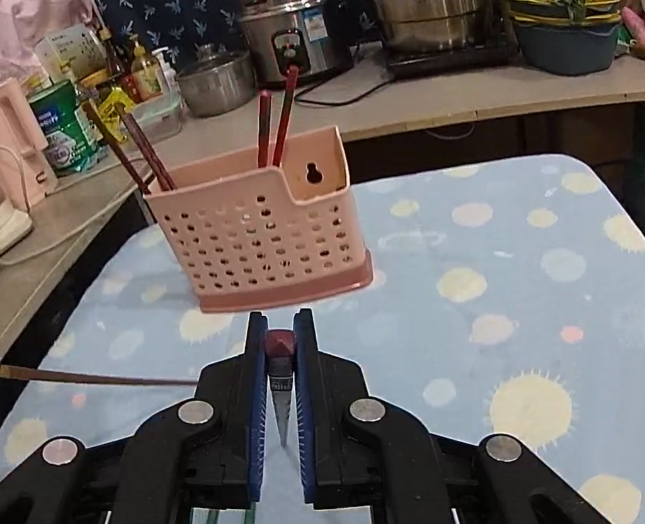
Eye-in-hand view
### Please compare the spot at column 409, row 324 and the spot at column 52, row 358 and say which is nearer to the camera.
The spot at column 409, row 324

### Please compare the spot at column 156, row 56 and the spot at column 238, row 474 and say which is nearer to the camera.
The spot at column 238, row 474

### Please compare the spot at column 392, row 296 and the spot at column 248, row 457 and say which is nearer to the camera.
The spot at column 248, row 457

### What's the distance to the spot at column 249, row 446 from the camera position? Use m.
~0.073 meters

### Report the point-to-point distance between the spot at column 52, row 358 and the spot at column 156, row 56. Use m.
~0.984 meters

